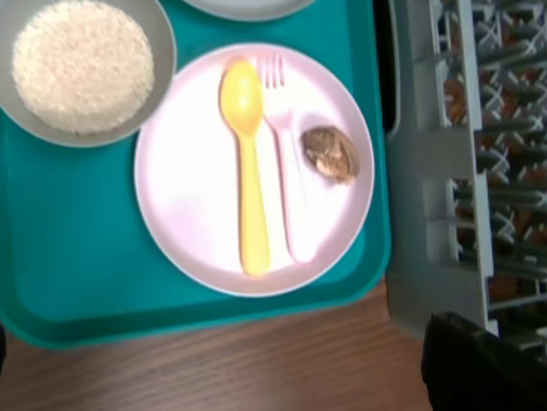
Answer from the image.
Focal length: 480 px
Query: Turn this picture through a full turn: is the whitish-pink plate seen at x=186, y=155 then on the right or left of it?
Result: left
Query: Is the whitish-pink plate seen at x=186, y=155 closer to the image's left edge than to its right edge?
Result: yes
